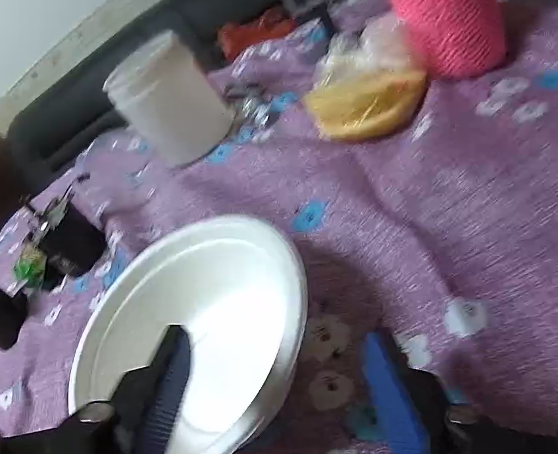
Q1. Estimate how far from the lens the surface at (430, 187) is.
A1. Its depth is about 0.20 metres.

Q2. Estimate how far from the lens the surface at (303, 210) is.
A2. Its depth is about 0.24 metres.

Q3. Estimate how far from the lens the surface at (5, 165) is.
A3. Its depth is about 1.52 metres.

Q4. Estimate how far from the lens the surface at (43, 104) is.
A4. Its depth is about 1.35 metres.

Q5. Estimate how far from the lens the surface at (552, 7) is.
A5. Its depth is about 0.22 metres.

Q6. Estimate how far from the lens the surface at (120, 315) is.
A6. Its depth is about 0.20 metres.

